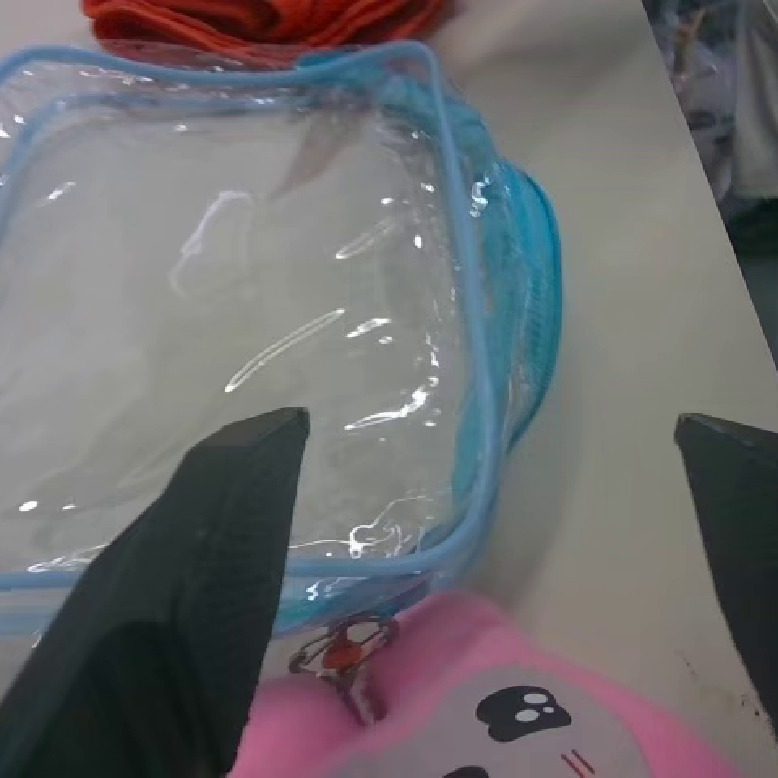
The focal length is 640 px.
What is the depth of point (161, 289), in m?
0.237
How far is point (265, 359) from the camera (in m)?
0.213
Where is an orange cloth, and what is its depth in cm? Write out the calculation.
Pixel: (209, 25)
Edges: (94, 31), (428, 31)
Size in pixels = 428 − 94 = 334 px
Physical size ≈ 17.4 cm
Depth = focal length × physical size / size in pixels = 640 × 17.4 / 334 = 33.3 cm
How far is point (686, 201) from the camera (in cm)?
26.5
